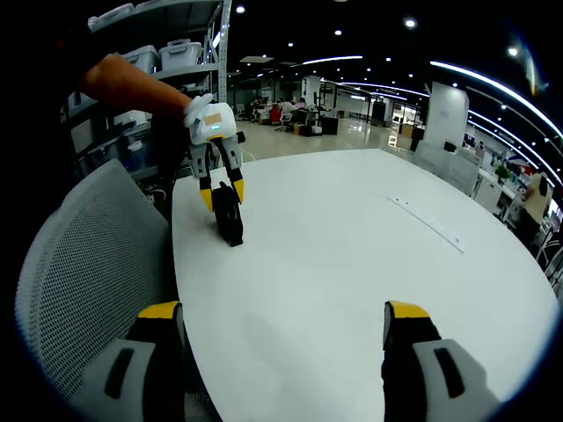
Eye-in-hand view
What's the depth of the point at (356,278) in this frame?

27.5 centimeters.

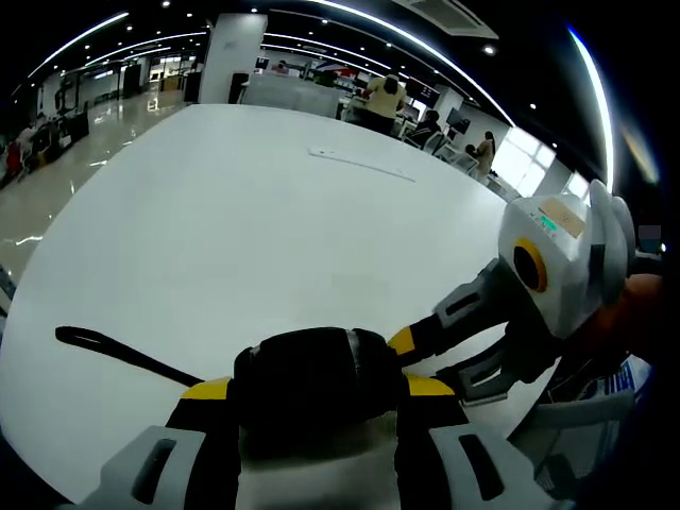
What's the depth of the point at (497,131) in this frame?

377.4 centimeters.

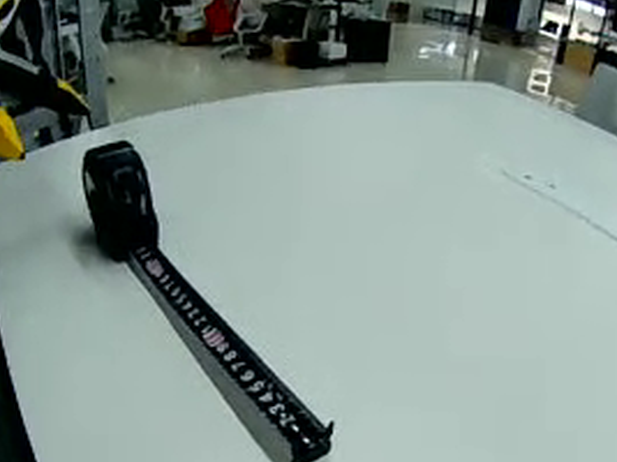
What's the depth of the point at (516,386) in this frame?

27.4 centimeters.

